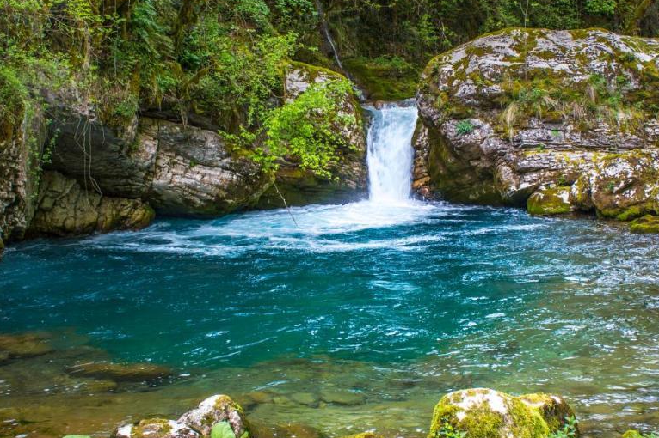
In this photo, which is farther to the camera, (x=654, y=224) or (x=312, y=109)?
(x=312, y=109)

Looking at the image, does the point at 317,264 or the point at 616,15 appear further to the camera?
the point at 616,15

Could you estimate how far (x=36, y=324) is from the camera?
723 cm

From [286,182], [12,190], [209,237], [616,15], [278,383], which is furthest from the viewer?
[616,15]

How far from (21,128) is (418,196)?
1060cm

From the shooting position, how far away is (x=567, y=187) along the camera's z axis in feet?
45.3

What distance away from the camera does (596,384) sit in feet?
15.5

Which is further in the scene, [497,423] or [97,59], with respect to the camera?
[97,59]

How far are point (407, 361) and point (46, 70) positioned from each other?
247 inches

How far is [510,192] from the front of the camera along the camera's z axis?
14.7 m

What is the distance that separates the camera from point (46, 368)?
5775 millimetres

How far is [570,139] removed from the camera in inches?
584

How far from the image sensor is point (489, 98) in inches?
607

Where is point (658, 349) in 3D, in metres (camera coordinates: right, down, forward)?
(3.10, 1.23, 5.46)

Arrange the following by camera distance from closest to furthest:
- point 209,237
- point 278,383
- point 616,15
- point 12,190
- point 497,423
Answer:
point 497,423 → point 278,383 → point 12,190 → point 209,237 → point 616,15

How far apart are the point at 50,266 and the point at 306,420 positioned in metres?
7.42

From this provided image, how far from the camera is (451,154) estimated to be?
15.9 metres

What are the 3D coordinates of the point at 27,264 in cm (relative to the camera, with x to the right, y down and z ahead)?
(-505, 76, 1042)

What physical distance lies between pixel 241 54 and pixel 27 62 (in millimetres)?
5758

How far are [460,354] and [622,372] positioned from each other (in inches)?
56.9

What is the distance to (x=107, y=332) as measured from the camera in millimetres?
6910

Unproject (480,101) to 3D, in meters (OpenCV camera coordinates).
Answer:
(4.00, -3.11, 15.46)

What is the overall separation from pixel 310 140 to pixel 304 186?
12.1 ft
